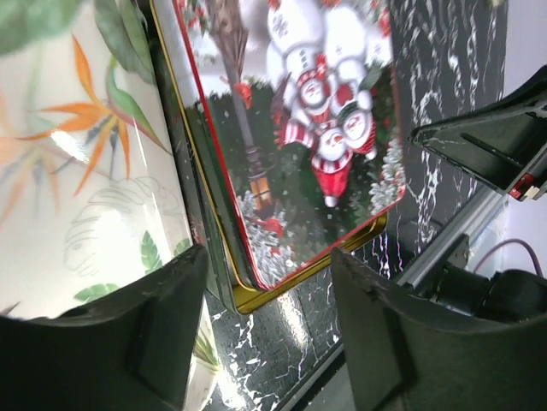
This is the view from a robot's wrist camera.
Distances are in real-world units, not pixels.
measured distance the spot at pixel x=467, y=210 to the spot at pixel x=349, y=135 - 44 centimetres
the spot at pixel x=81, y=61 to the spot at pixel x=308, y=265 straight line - 17 centimetres
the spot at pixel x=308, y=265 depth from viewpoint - 22 centimetres
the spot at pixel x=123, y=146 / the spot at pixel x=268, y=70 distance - 9 centimetres
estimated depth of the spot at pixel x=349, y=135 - 23 centimetres
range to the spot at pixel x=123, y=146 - 19 centimetres
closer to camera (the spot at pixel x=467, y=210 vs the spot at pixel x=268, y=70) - the spot at pixel x=268, y=70
